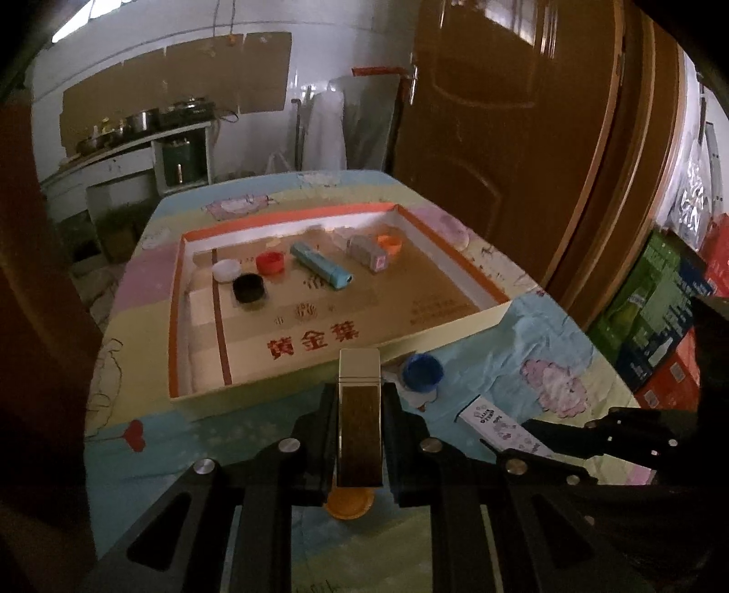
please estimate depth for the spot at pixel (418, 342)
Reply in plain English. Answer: From where the picture was taken, the spot at pixel (418, 342) is about 214 mm away.
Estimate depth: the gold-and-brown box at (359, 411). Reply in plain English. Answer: The z-distance from the camera to the gold-and-brown box at (359, 411) is 110 mm.
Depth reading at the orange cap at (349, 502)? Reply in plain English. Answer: The orange cap at (349, 502) is at a depth of 134 mm.
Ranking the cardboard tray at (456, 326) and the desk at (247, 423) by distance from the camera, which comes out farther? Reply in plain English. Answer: Comparing the desk at (247, 423) and the cardboard tray at (456, 326), the more distant object is the cardboard tray.
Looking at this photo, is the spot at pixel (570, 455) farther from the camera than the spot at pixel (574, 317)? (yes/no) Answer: No
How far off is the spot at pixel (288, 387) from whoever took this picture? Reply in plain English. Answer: The spot at pixel (288, 387) sits 180 mm from the camera.
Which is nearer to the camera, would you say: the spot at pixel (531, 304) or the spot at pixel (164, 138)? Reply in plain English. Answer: Depth-wise, of the spot at pixel (531, 304) and the spot at pixel (164, 138), the nearer is the spot at pixel (531, 304).
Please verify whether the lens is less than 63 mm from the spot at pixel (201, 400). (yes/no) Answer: No
